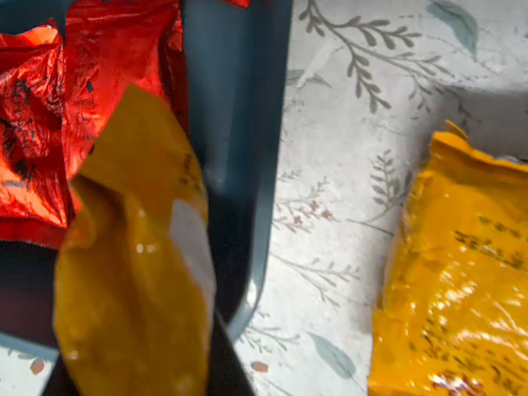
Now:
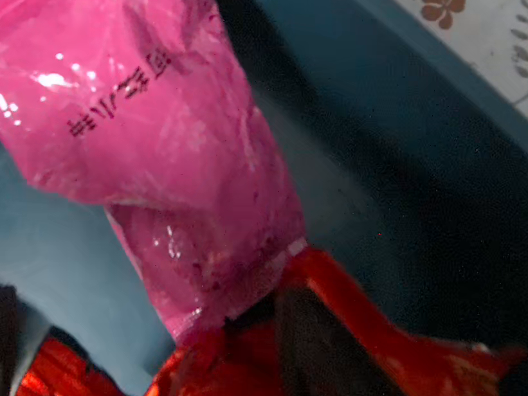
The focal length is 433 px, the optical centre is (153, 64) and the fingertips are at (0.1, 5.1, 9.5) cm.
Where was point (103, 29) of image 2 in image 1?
out of view
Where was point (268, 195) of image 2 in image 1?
out of view
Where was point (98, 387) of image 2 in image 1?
[112, 3]
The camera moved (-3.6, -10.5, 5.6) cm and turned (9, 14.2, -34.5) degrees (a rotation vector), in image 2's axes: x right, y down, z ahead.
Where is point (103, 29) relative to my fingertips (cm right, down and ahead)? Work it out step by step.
In image 1: out of view, so can't triangulate
Estimated depth: about 8.7 cm
Right of the camera = (x - centre x) * depth / focal length = (103 - 153) * 8.7 / 433 = -1.0 cm
Down from the camera = (y - centre y) * depth / focal length = (29 - 64) * 8.7 / 433 = -0.7 cm
From the fingertips = (right, down, depth) - fingertips = (-1.0, -0.7, 8.7) - (0.1, 5.1, 9.5) = (-1.1, -5.8, -0.8) cm
Is that point where the fingertips would close? no
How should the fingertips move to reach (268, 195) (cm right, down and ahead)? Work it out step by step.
In image 1: out of view, so can't triangulate
Estimated depth: about 10.3 cm
Right of the camera: about 2.7 cm
Down from the camera: about 2.9 cm
From the fingertips = (right, down, depth) - fingertips = (2.7, 2.9, 10.3) - (0.1, 5.1, 9.5) = (2.6, -2.2, 0.8) cm
Is that point where the fingertips would close? no
